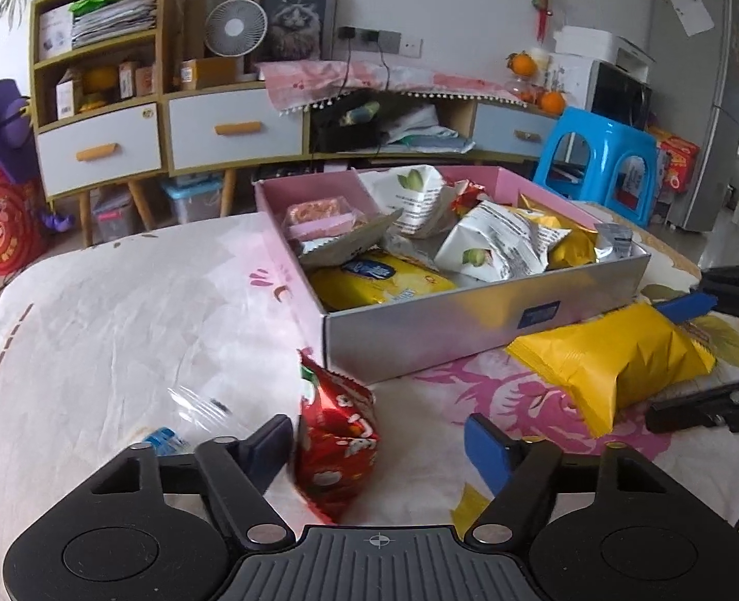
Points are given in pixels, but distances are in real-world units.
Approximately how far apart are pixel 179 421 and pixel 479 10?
1622 mm

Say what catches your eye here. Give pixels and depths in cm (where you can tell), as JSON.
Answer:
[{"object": "grey fridge", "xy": [700, 106]}, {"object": "box", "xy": [423, 332], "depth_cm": 17.7}, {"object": "blue plastic stool", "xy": [600, 151], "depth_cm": 94.2}, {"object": "small white fan", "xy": [235, 27], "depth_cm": 83.5}, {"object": "wooden drawer cabinet", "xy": [234, 131], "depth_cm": 90.4}, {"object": "red packet", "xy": [338, 448], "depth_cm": 11.9}]

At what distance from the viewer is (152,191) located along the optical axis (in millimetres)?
977

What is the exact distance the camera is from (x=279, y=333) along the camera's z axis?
0.213m

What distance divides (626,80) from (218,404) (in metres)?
1.784

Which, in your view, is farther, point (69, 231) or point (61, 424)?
point (69, 231)

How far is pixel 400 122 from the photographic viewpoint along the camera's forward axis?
1.114m

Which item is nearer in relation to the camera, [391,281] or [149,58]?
[391,281]

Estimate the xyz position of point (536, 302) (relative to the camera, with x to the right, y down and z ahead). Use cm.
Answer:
(9.2, 0.0, 19.9)

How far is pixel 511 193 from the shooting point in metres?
0.369

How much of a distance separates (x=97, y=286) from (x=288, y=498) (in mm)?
225

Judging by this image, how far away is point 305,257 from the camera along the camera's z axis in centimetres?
20.2

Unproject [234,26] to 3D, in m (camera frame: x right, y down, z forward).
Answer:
(-0.381, -0.777, 0.831)

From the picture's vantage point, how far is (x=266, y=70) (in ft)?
2.919

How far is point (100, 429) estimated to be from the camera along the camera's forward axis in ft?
0.478

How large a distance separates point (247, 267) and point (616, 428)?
25.6cm

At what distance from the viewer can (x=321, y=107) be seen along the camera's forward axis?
3.140ft

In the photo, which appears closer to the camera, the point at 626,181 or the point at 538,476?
the point at 538,476
